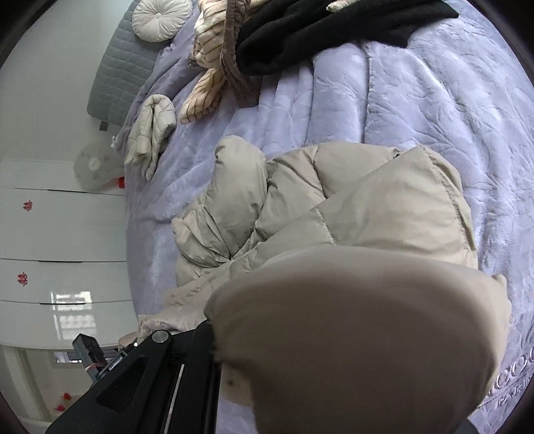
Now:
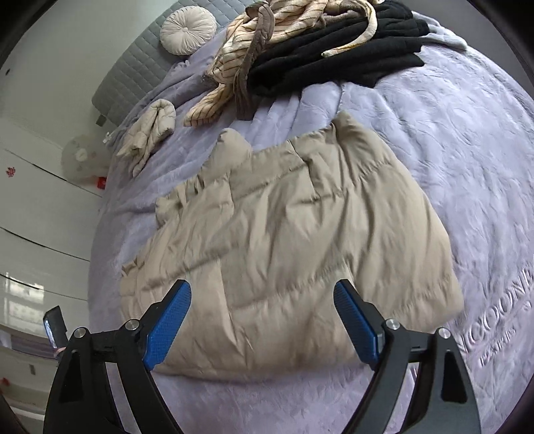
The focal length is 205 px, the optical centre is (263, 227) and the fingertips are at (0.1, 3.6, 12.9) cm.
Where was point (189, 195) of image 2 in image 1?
[202, 228]
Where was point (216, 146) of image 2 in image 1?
[216, 168]
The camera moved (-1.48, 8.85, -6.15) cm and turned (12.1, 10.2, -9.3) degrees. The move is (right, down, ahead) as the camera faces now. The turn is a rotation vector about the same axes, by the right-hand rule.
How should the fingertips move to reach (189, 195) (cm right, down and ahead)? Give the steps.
Match in image 1: (202, 228)
Lens distortion: small
Corrected for the turn = (202, 228) rotated by (-12.1, -10.2, 9.3) degrees = (155, 260)
Parallax in y = 260 - 195 = 65 px
Pixels from centre = 260 - 227 = 33 px
Depth = (focal length * move down - pixels from centre * move ahead) / parallax = (205 * 8.85 - 33 * (-6.15)) / 65 = (1814.25 - (-202.95)) / 65 = 2017.2 / 65 = 31.0 cm
Right of the camera ~ -11.9 cm
Down from the camera ~ -5.1 cm
From the fingertips = (right, down, depth) - fingertips = (-11.9, -5.1, 31.0) - (0.1, 3.6, 12.9) = (-12.0, -8.7, 18.1) cm
Between the fingers? no
